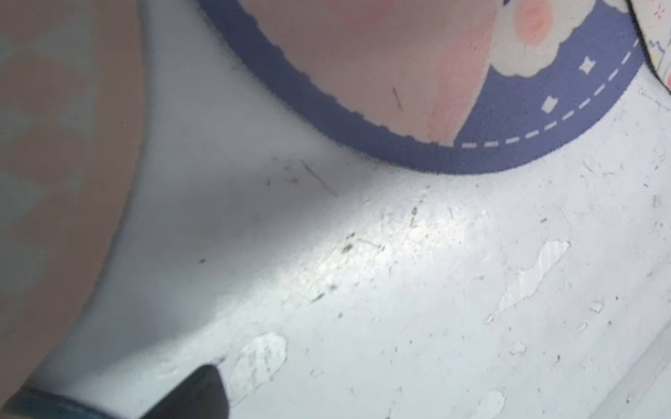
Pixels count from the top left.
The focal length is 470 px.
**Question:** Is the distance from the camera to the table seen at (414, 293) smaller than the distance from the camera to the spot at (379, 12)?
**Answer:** no

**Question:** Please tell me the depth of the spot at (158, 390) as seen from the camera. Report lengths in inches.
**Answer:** 5.0

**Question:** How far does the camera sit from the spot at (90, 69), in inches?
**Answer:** 4.0

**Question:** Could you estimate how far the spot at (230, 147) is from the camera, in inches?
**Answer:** 4.5

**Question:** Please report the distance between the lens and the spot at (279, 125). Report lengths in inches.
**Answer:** 4.5

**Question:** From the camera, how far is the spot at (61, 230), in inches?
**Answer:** 4.3

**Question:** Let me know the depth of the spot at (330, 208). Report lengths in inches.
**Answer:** 4.9

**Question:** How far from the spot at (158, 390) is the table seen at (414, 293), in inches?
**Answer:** 2.5

